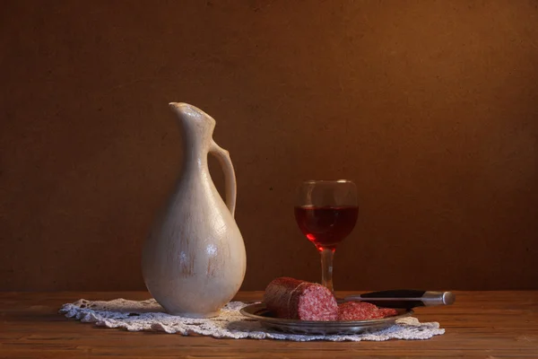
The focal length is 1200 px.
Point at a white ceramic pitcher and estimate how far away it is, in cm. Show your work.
Position in the image: (195, 230)
Endpoints: (192, 316), (203, 111)
Apparent size = √((203 − 192)² + (316 − 111)²) = 205 px
Real size ≈ 24.2 cm
Distance from the camera = focal length × real size / apparent size = 1200 × 24.2 / 205 = 141.7 cm
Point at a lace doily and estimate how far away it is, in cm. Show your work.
Position in the image: (223, 322)
Endpoints: (59, 311), (441, 333)
Apparent size = √((441 − 59)² + (333 − 311)²) = 383 px
Real size ≈ 44.9 cm
Distance from the camera = focal length × real size / apparent size = 1200 × 44.9 / 383 = 140.7 cm
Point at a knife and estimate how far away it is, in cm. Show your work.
Position in the image: (404, 298)
Endpoints: (343, 298), (455, 298)
Apparent size = 455 − 343 = 112 px
Real size ≈ 12.8 cm
Distance from the camera = focal length × real size / apparent size = 1200 × 12.8 / 112 = 137.1 cm
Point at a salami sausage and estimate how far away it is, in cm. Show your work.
Position in the image: (300, 300)
Endpoints: (265, 293), (337, 308)
Apparent size = √((337 − 265)² + (308 − 293)²) = 74 px
Real size ≈ 8.2 cm
Distance from the camera = focal length × real size / apparent size = 1200 × 8.2 / 74 = 133.0 cm
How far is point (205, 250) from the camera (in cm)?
140.7
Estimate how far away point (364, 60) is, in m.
1.831
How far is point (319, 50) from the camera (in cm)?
182.8
